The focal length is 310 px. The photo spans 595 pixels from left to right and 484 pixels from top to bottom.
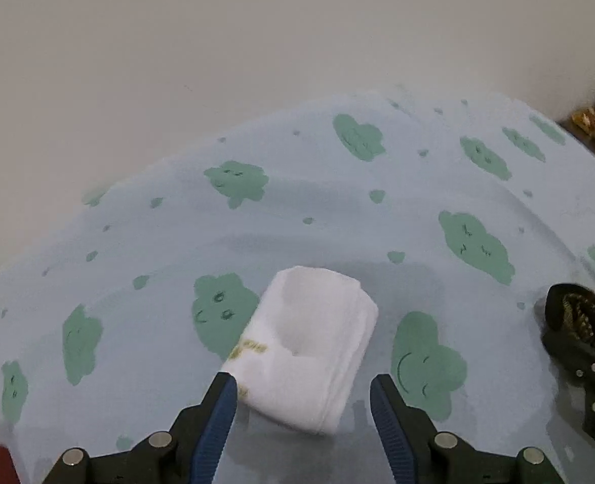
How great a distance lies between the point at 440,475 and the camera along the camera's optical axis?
5.6 cm

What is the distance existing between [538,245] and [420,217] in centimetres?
10.2

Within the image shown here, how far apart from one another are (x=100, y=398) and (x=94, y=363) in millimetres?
25

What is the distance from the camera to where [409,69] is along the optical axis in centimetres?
33.3

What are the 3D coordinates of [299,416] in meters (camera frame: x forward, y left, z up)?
(0.116, -0.001, -0.073)

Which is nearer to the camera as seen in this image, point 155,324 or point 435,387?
point 435,387

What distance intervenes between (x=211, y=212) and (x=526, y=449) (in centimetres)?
23.3

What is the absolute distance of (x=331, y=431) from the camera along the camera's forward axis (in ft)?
0.386

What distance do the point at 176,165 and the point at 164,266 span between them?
0.117m

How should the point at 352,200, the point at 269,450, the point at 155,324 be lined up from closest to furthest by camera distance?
the point at 269,450
the point at 155,324
the point at 352,200

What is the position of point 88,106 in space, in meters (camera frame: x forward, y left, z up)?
(0.212, 0.184, 0.130)

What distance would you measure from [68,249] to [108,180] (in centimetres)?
8.1

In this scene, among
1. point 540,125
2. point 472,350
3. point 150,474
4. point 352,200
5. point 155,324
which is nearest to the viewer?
point 150,474

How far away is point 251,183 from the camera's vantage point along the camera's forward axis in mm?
247

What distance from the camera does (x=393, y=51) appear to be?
308mm

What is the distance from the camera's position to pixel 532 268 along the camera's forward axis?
6.87 inches

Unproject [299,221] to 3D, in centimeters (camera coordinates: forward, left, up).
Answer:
(21.5, -0.1, 1.4)

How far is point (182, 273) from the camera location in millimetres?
197

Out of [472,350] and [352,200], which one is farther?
[352,200]

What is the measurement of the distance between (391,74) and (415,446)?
384 mm

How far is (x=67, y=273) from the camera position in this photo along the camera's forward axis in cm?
21.3

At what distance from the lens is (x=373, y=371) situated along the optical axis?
0.145m

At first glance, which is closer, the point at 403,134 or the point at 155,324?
the point at 155,324
